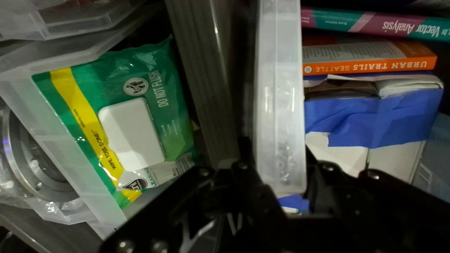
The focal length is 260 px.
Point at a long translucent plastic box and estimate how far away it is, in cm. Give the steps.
Location: (279, 98)
Edge pixels: (253, 99), (304, 97)
Apparent size = √((304 - 253)² + (99 - 97)²) = 51 px
Actual size ≈ 2.8 cm
Distance = focal length × actual size / apparent size = 260 × 2.8 / 51 = 14.3 cm
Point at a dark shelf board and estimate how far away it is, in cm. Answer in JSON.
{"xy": [207, 80], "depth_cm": 16.2}
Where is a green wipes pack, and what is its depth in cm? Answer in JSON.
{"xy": [133, 119], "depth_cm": 34.1}
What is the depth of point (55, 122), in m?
0.281
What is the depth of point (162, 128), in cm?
36.9
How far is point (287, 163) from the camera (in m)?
0.135
